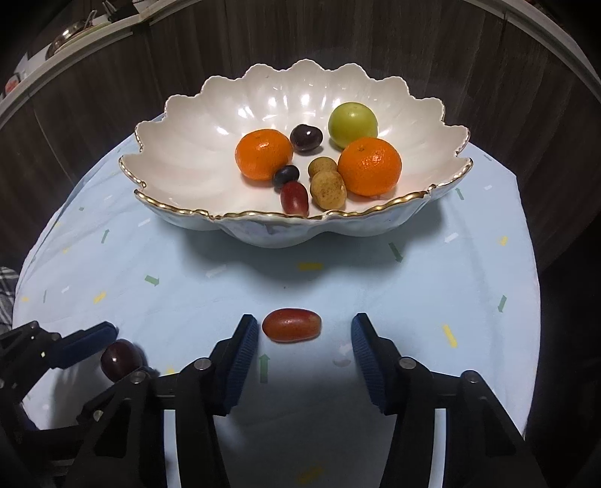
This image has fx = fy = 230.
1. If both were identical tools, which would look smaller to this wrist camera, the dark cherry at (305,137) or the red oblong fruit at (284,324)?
The dark cherry.
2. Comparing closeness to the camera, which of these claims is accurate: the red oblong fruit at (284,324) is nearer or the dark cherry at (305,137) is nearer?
The red oblong fruit is nearer.
